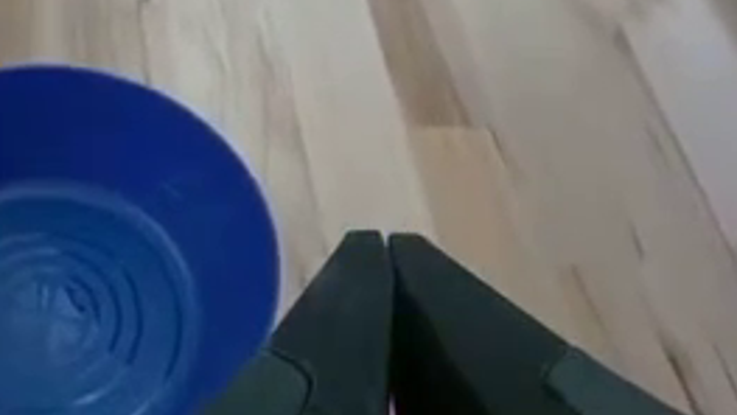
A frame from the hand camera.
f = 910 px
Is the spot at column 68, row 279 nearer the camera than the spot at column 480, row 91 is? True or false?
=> true
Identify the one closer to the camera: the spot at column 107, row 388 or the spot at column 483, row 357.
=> the spot at column 483, row 357
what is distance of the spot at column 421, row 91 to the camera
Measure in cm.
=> 37.2 cm
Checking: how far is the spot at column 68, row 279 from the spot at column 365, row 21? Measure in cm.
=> 17.2 cm
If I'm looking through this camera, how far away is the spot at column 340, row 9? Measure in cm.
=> 38.1 cm
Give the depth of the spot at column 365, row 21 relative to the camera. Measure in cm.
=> 38.2 cm
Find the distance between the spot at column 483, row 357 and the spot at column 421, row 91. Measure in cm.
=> 30.3 cm
